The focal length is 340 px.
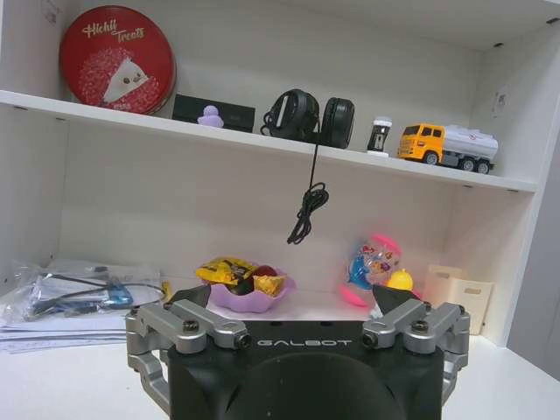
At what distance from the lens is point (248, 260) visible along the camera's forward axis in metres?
0.856

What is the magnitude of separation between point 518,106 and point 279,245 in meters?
0.623

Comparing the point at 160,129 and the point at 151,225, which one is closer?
the point at 160,129

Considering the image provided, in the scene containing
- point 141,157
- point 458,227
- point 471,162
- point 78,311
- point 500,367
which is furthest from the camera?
point 458,227

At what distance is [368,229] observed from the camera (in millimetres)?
891

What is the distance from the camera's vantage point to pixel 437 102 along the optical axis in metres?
0.870

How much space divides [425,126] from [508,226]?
0.287 m

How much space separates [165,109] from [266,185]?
28.2cm

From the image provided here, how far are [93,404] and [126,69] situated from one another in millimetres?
594

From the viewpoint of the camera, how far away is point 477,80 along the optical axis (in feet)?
2.872

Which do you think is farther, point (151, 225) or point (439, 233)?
point (439, 233)

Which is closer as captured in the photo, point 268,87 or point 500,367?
point 500,367

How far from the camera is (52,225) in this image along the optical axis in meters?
0.743

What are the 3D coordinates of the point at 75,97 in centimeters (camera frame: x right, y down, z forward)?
(-42.1, -24.3, 71.3)

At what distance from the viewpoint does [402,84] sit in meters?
0.849

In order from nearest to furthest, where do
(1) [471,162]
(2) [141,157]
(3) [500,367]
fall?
(3) [500,367]
(1) [471,162]
(2) [141,157]

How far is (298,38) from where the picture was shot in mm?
795

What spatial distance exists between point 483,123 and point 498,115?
0.148 feet

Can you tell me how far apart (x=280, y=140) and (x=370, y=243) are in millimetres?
381

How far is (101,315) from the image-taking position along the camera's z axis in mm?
555

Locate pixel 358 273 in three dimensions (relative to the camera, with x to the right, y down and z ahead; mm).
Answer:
(190, 140, 792)

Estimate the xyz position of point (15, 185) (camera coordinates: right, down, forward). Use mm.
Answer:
(-452, -47, 588)

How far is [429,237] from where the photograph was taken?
0.918 meters
